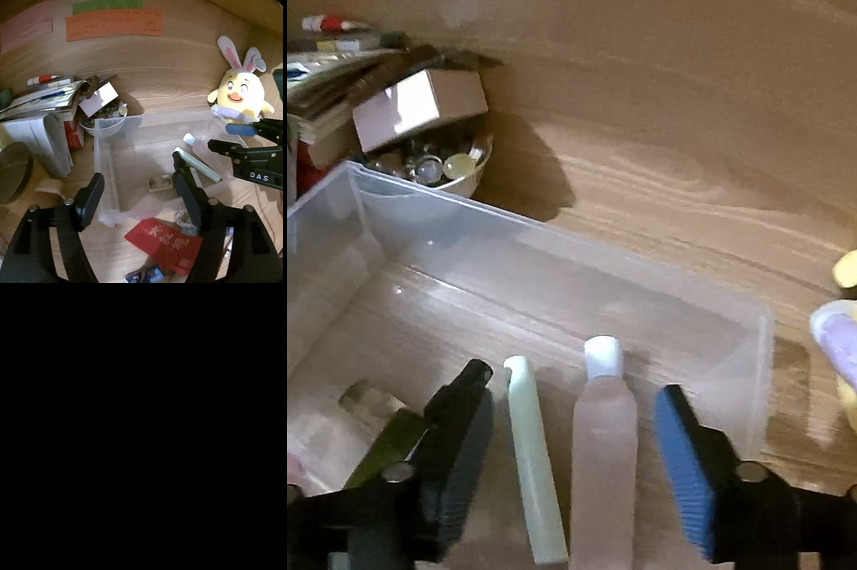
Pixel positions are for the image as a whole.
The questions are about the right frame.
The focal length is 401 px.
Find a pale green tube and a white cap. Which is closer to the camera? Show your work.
Pale green tube: at (533, 463), depth ≈ 17.4 cm
White cap: at (604, 357), depth ≈ 21.2 cm
Comparison: 17.4 < 21.2
Answer: pale green tube
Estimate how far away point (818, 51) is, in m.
0.173
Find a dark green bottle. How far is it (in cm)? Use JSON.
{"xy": [391, 444], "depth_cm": 14.4}
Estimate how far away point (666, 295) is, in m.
0.193
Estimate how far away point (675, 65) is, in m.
0.217
